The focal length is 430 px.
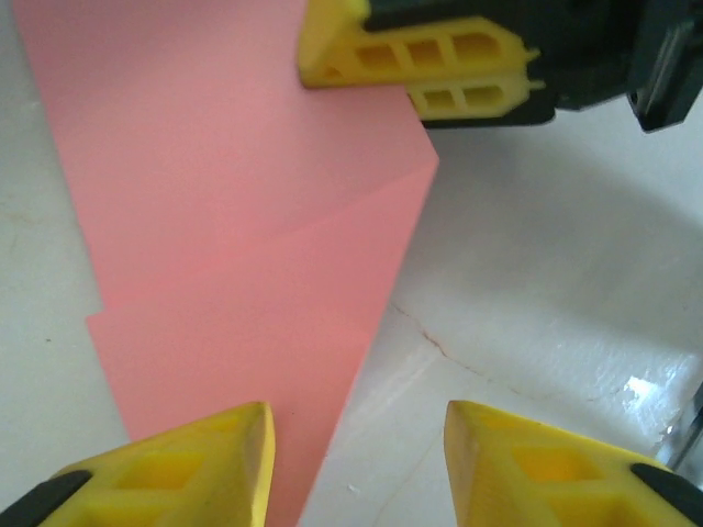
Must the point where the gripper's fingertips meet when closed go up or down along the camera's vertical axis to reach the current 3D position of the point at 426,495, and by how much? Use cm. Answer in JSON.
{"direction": "down", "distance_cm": 5.2}

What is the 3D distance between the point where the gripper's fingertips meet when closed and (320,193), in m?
0.066

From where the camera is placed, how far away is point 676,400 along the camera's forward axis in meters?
0.213

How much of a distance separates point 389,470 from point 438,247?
86mm

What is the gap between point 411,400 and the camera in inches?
6.39

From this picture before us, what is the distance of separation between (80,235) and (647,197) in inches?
9.96

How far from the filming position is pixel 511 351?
18.1 centimetres

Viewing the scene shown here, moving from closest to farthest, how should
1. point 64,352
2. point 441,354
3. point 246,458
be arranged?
1. point 246,458
2. point 64,352
3. point 441,354

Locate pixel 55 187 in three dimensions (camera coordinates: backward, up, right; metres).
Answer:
(-0.128, 0.023, -0.089)

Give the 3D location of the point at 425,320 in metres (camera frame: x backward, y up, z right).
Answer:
(-0.168, -0.022, 0.028)

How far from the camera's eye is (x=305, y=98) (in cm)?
13.0

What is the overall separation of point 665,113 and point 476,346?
10.1 centimetres

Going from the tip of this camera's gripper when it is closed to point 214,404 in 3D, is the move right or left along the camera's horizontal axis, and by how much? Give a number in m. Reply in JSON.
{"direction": "left", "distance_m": 0.042}

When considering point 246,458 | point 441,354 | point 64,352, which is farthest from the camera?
point 441,354

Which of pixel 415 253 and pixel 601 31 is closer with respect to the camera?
pixel 601 31

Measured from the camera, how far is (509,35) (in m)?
0.090

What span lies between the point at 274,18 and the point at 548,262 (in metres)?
0.148

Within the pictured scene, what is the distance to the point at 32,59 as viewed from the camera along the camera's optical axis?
0.130 m

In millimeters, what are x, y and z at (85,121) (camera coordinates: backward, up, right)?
(-132, 44, -83)

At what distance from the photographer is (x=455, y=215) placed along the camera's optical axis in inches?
7.00

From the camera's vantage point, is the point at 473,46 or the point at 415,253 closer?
the point at 473,46

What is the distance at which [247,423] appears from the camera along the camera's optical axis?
0.080 meters

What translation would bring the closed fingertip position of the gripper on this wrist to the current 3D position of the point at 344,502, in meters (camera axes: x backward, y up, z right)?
(-0.056, -0.048, -0.004)

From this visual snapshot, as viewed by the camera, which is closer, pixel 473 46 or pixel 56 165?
pixel 473 46

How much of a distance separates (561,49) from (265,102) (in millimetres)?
83

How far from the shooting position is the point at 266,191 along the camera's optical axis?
131 millimetres

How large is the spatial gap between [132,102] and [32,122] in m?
0.029
